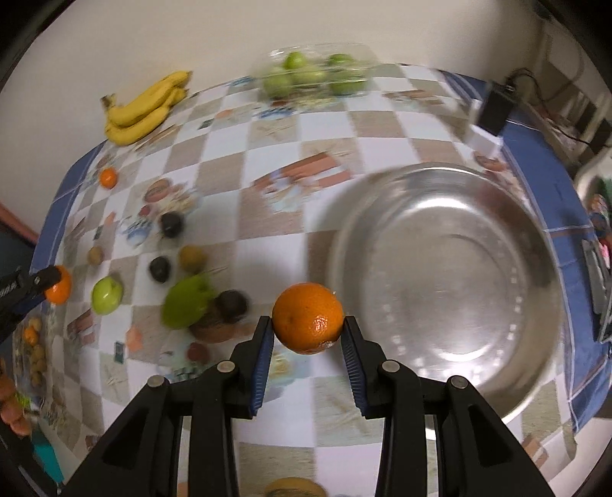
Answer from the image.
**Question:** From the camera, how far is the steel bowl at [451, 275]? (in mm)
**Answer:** It's about 175 mm away.

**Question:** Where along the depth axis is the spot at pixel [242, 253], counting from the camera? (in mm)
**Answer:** The depth is 210 mm.

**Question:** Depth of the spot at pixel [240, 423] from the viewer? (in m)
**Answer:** About 0.156 m from the camera.

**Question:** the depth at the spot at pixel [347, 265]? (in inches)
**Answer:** Looks like 6.6 in.

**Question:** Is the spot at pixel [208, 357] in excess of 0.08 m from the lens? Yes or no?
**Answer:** Yes.

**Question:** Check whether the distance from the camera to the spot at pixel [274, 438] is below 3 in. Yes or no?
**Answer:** No.

